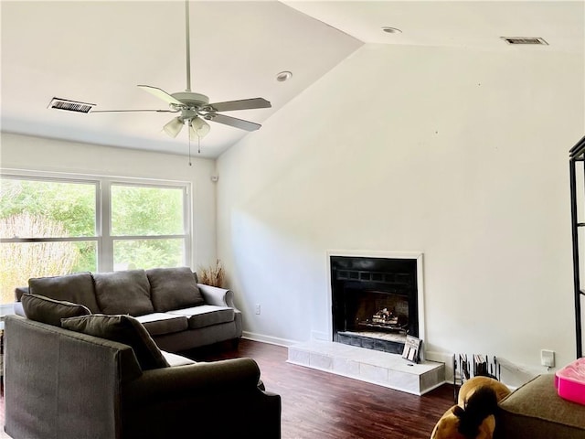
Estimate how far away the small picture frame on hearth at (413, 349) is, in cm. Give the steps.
Opposite edges: (415, 337), (410, 361)
True size ≈ 22.9 cm
Apparent size = √((415 − 410)² + (361 − 337)²) = 25 px
Focal length ≈ 460 px
Distance = focal length × true size / apparent size = 460 × 22.9 / 25 = 421.4 cm
